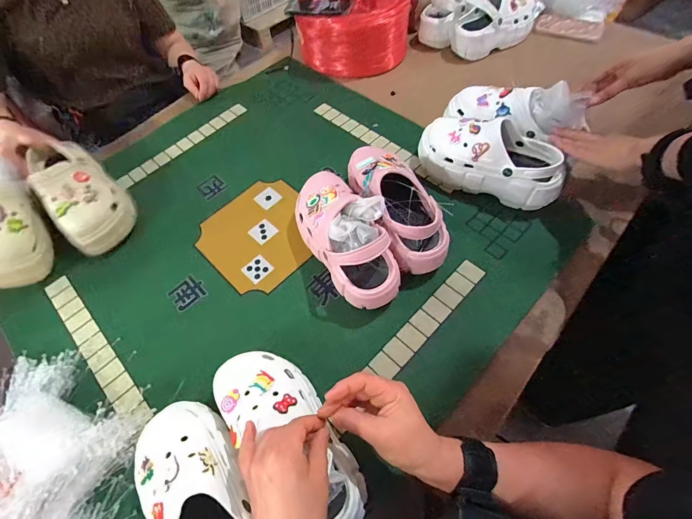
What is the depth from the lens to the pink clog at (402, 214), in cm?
59.5
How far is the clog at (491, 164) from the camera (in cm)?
64.2
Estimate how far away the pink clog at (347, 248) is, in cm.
57.1
